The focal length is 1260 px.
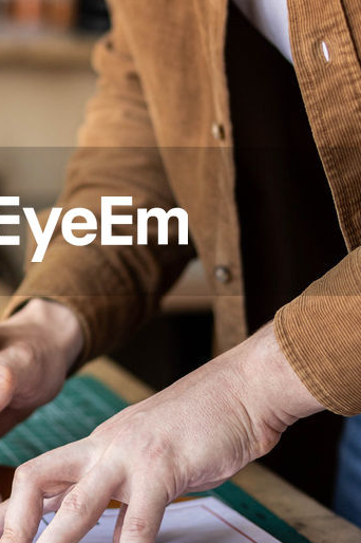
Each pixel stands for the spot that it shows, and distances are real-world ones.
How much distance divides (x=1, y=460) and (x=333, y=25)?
0.49 meters

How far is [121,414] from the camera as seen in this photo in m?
0.86

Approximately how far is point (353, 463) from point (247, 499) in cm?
25

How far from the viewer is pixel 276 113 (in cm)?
117

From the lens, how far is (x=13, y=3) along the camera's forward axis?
14.5 feet

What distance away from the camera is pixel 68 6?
14.5ft

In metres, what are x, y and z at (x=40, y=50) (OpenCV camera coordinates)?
(-0.49, -0.77, 4.35)

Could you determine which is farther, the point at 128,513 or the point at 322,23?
the point at 322,23

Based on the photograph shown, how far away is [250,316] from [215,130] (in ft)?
0.66

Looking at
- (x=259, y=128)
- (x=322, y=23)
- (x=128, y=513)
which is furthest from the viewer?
(x=259, y=128)

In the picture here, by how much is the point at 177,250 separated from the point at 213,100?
0.65 ft

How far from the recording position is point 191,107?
1.21 m

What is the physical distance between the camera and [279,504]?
1080 millimetres

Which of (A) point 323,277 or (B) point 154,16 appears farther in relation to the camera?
(B) point 154,16

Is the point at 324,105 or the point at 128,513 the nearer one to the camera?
the point at 128,513

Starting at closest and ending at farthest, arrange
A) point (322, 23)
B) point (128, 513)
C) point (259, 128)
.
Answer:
point (128, 513) < point (322, 23) < point (259, 128)

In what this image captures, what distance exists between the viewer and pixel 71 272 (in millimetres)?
1176

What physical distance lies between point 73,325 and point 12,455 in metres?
0.14

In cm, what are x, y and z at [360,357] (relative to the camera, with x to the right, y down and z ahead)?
(12, 6, 84)

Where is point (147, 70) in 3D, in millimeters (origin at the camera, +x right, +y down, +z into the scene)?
(-33, -198, 1234)

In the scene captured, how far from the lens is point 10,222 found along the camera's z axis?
10.5ft

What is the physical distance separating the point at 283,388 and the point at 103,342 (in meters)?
0.35

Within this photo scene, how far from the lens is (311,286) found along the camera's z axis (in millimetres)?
871
